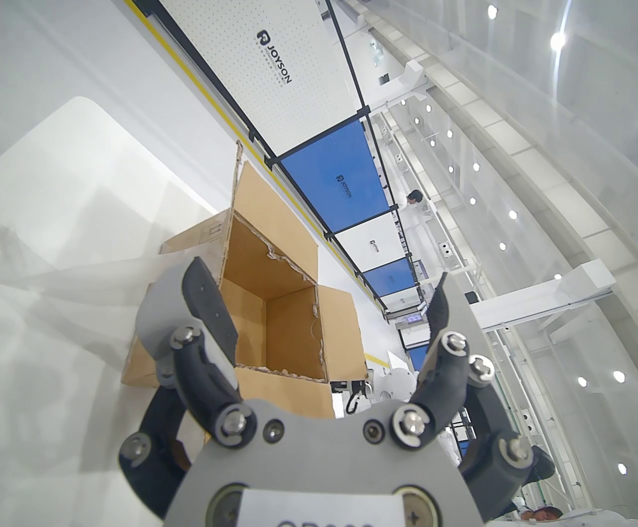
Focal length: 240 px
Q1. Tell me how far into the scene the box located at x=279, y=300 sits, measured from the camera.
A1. That's 24.8 inches.

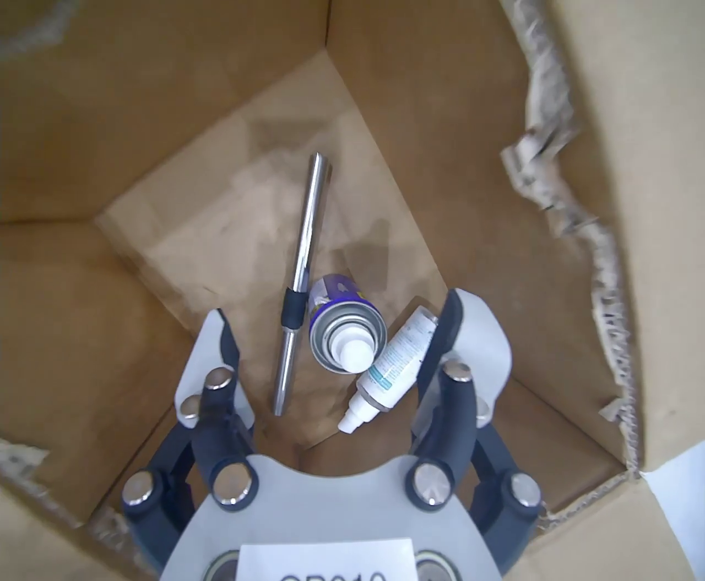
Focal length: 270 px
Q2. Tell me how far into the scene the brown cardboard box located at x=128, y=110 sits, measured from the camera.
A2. That's 4.9 inches.

